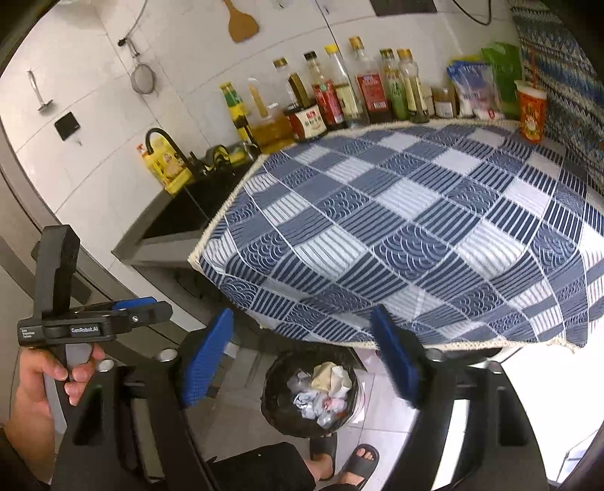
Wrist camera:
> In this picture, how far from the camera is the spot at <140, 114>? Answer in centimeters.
I'd estimate 67.6 centimeters.
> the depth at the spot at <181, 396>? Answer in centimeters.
About 6.3 centimeters.
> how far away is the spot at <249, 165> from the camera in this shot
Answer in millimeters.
The spot at <249, 165> sits about 697 millimeters away.
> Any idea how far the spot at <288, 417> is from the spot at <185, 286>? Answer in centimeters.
Around 48.4 centimeters.
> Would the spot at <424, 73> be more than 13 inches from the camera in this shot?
yep
